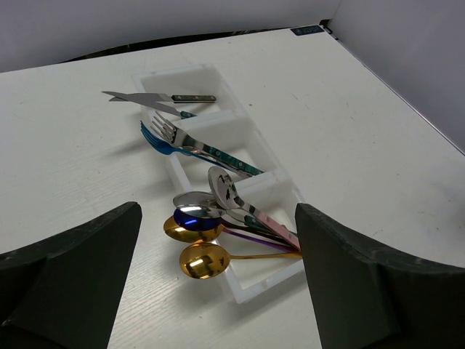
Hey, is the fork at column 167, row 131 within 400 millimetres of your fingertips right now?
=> Yes.
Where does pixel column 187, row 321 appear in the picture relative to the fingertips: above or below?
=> Below.
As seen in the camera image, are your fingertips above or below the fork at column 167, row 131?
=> Below.
